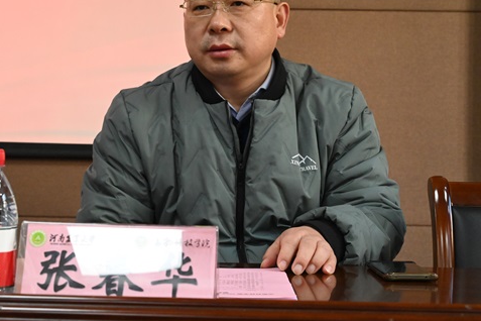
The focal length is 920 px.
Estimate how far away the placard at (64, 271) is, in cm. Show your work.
Opposite edges: (20, 257), (217, 264)
Actual size ≈ 19.9 cm
Apparent size = √((217 - 20)² + (264 - 257)²) = 197 px
Distance = focal length · actual size / apparent size = 920 · 19.9 / 197 = 92.9 cm
